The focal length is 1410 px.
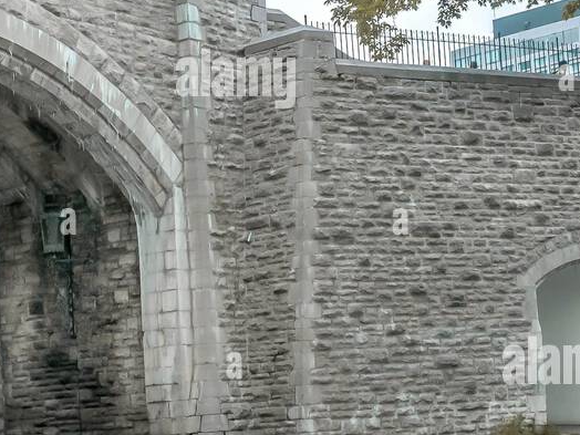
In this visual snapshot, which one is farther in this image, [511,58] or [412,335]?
[511,58]

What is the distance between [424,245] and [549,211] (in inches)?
91.1

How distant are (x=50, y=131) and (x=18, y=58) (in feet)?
8.77

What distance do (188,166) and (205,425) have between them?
3351 millimetres

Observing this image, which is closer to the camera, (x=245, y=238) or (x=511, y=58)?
(x=245, y=238)

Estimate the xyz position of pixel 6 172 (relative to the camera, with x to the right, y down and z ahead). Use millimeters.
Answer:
(-4041, -643, 19936)

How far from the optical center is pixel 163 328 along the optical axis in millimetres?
18354

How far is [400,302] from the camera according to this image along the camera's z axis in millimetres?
18972

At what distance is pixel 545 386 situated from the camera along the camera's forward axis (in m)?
22.8

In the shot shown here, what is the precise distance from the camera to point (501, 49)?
73.6 ft

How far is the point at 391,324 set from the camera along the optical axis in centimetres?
1886

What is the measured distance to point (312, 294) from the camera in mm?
18213

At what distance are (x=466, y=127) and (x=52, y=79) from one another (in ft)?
20.2

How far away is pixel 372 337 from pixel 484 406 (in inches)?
79.7

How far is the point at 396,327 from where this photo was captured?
18911 millimetres

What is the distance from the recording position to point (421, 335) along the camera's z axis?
751 inches

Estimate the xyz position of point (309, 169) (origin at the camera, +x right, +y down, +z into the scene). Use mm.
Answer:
(252, -624, 18442)

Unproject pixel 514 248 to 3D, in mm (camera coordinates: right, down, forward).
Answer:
(3150, 429, 20044)

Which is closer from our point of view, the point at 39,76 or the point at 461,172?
the point at 39,76

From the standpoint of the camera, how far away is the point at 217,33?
19.2 metres

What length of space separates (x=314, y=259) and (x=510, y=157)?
3699 mm
